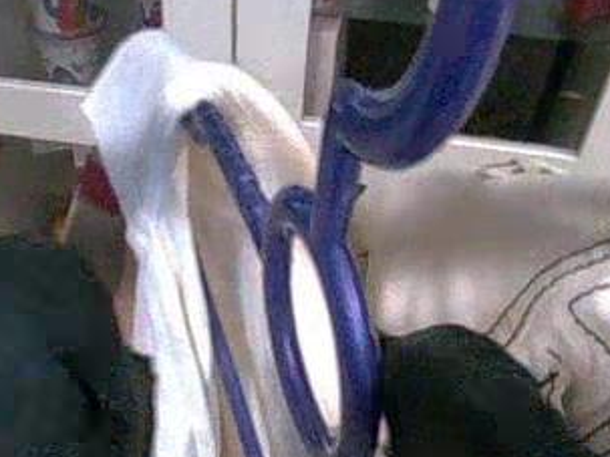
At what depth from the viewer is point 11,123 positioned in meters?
0.838

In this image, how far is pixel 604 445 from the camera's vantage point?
0.166 m

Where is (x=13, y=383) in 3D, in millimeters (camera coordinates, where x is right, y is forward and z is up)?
(-25, 67, -13)

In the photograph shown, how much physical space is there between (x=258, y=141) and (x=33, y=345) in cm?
11.4

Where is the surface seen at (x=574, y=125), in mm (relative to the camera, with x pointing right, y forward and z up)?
(238, 769, 90)

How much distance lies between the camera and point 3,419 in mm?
64

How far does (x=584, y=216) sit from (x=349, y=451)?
0.391 ft

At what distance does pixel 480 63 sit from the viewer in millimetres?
65

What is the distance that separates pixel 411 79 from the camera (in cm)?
7.1

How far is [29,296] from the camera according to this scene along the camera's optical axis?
7.8 cm

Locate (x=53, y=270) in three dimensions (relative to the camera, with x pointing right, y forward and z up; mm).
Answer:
(-26, 83, -4)

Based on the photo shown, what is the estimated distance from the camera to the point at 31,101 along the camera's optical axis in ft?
2.683

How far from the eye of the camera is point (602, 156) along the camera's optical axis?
75.7 cm

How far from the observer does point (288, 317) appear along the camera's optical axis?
0.144m
